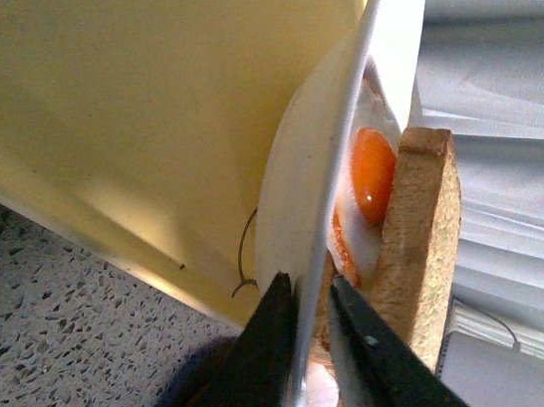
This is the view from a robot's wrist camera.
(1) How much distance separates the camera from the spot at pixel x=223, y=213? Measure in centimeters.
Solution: 14.4 centimeters.
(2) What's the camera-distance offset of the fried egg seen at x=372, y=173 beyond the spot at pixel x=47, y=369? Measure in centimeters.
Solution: 4.5 centimeters.
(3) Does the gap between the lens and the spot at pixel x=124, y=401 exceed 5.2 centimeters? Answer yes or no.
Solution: Yes.
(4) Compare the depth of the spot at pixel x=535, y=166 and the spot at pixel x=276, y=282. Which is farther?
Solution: The spot at pixel x=535, y=166.
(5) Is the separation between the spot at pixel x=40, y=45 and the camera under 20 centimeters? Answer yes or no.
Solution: Yes.
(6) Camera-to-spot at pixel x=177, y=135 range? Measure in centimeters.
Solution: 12.0 centimeters.
